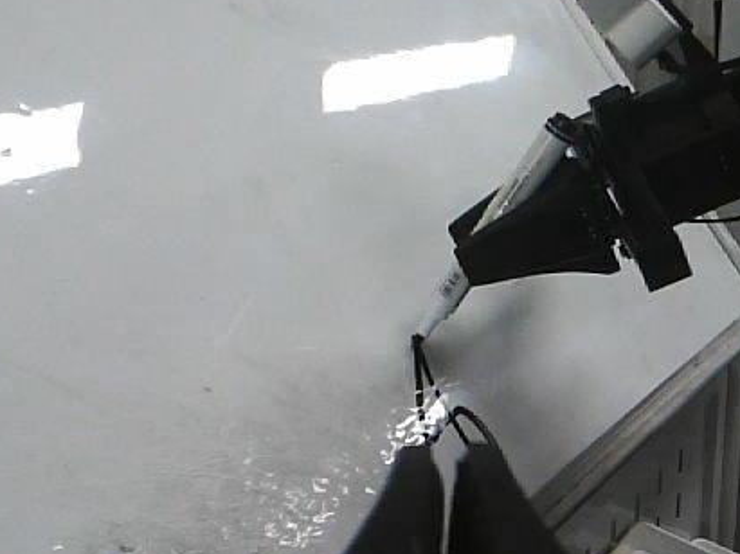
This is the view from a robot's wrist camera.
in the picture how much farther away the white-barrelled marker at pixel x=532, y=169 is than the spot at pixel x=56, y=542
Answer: That's about 8.0 cm.
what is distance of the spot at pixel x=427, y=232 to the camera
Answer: The camera is 50.6 cm from the spot at pixel x=427, y=232.
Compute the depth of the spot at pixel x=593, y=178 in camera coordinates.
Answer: Depth: 38.4 cm.
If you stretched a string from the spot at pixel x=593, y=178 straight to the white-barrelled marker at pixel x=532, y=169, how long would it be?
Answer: Somewhere around 3.1 cm.
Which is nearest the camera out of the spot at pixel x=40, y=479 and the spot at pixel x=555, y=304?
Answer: It looks like the spot at pixel x=40, y=479 is nearer.
